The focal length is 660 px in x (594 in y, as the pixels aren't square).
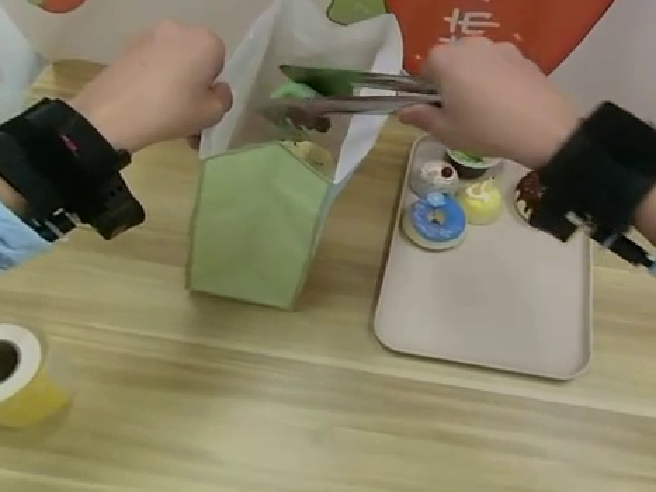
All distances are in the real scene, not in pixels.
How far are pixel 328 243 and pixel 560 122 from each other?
15.99 inches

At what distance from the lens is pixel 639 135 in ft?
1.034

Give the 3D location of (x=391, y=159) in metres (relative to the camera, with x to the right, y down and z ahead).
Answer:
(0.076, -0.114, 0.779)

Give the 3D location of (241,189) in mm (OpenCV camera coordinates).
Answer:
(-67, -50, 528)

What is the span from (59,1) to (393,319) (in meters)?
0.483

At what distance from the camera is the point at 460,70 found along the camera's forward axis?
366 mm

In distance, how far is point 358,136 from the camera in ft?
1.688

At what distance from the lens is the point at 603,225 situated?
34.5cm

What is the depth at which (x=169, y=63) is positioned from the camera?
1.297ft

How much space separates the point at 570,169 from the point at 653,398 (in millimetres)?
407

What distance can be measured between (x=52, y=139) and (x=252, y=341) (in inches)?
14.13

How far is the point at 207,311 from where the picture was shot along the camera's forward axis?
683mm

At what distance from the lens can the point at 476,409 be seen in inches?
25.00

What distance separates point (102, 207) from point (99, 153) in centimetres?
4.0

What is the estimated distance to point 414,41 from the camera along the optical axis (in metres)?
0.661

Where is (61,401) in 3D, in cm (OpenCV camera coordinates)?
(-23.0, 14.9, 63.8)

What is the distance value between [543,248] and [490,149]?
1.201ft

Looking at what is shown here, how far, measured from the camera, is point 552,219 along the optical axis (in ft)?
1.205
